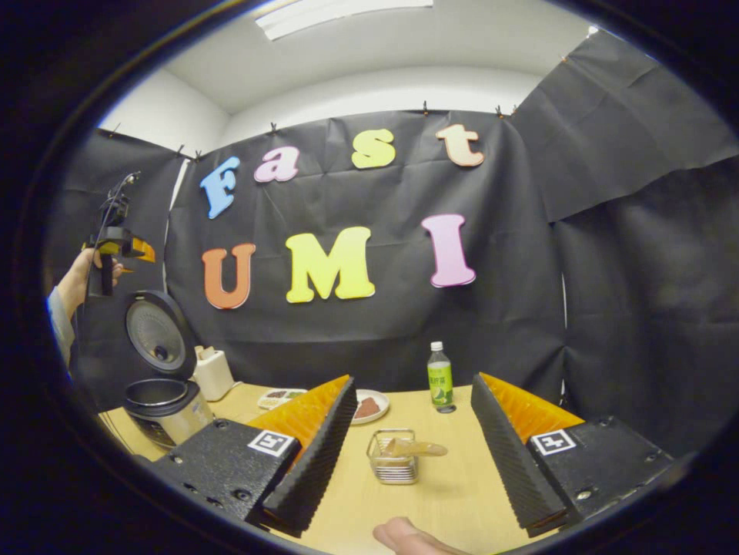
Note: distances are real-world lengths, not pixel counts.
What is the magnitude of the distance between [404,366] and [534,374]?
1.728 ft

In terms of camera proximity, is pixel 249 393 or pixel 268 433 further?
pixel 249 393

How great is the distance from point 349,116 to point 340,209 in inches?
26.80

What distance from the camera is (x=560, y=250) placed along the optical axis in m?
0.744

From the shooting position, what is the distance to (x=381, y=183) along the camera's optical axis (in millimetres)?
995

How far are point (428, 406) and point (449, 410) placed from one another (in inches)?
2.67

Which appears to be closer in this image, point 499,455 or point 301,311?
point 499,455

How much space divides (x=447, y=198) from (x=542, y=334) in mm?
730

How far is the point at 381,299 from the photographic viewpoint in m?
0.905

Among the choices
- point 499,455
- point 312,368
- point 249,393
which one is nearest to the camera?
point 499,455

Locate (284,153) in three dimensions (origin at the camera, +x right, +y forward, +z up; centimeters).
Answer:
(-47.1, 106.5, 71.9)

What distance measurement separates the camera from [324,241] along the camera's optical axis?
38.89 inches

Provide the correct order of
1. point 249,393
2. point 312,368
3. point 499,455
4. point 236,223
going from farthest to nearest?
point 236,223, point 312,368, point 249,393, point 499,455

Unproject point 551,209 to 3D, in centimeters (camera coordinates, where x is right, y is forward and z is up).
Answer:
(72.0, 75.4, 32.7)

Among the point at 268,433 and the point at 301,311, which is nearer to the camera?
the point at 268,433

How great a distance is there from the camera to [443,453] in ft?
0.696

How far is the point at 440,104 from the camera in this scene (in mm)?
1045

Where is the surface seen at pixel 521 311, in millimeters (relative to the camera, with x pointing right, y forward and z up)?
(563, 780, -146)

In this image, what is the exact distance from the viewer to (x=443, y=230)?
0.873m

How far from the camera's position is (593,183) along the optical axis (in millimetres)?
516

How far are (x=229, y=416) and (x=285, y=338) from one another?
445 millimetres

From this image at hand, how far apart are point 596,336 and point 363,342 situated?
866 millimetres

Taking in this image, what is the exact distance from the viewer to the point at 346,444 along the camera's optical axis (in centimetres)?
42.8
